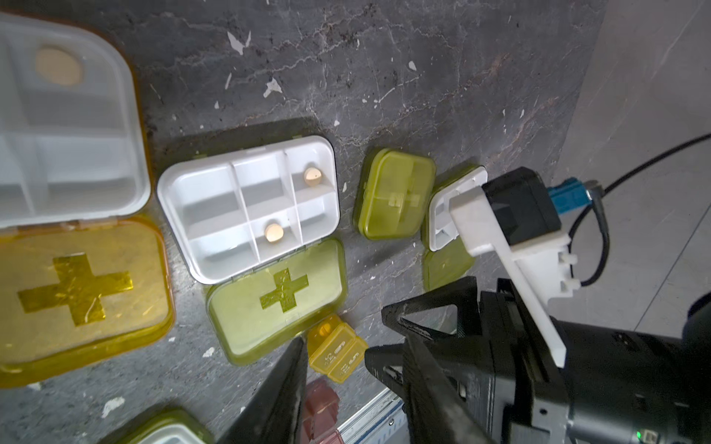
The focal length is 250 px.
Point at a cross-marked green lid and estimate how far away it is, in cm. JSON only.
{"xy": [398, 176], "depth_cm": 19.1}
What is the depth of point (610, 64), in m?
0.403
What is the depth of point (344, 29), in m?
0.152
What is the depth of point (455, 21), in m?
0.200
